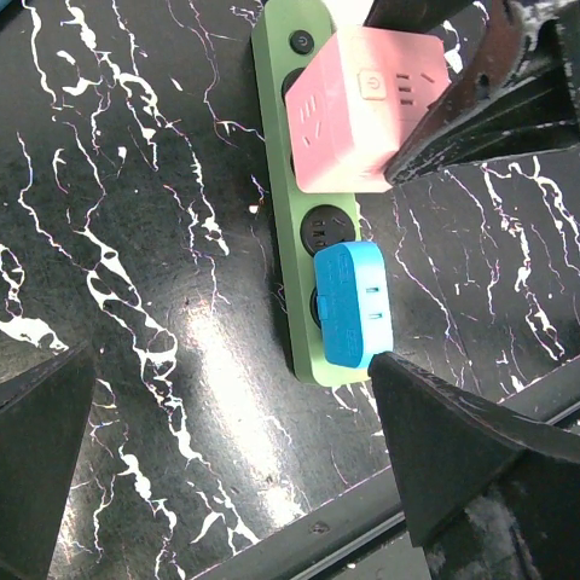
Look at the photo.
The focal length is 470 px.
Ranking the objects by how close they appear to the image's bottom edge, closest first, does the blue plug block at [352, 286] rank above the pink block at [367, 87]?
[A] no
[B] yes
[B] yes
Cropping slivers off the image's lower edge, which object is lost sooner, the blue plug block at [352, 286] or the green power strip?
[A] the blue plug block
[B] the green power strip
[A] the blue plug block
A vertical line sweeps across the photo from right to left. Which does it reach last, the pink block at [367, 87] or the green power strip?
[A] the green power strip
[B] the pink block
[A] the green power strip
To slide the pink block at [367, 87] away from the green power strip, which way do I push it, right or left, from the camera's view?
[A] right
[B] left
[A] right
